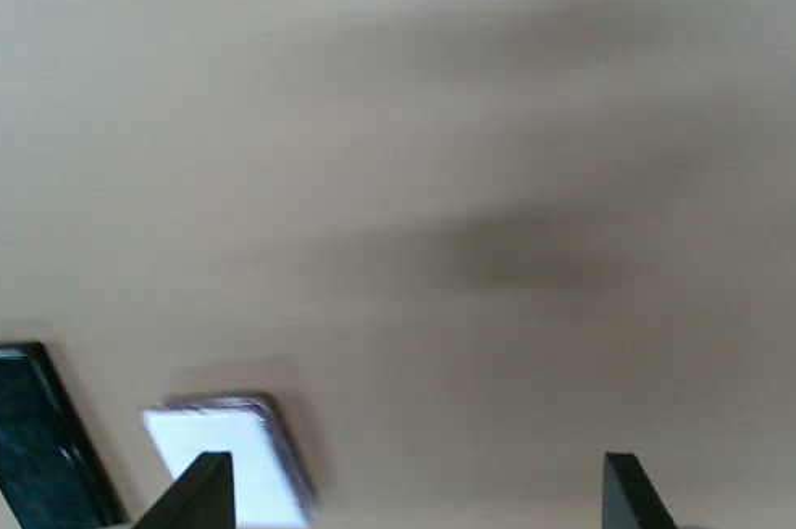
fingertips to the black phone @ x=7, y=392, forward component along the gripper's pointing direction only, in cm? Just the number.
20
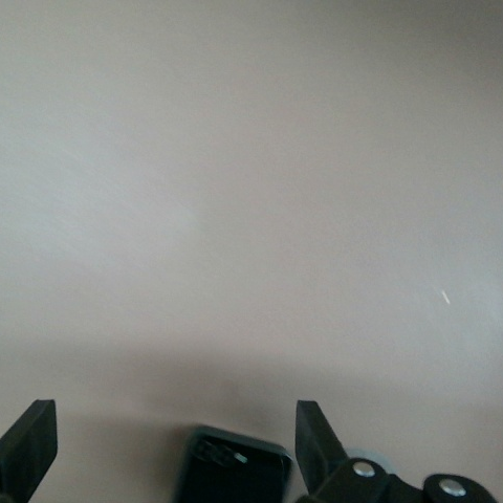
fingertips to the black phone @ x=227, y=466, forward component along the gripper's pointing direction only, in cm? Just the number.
8
